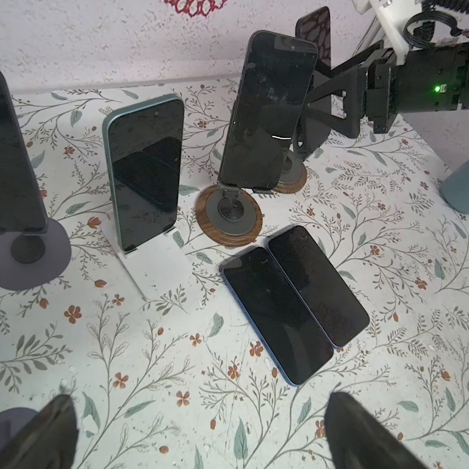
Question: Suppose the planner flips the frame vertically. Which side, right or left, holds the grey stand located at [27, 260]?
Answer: left

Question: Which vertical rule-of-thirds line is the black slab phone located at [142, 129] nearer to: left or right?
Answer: left

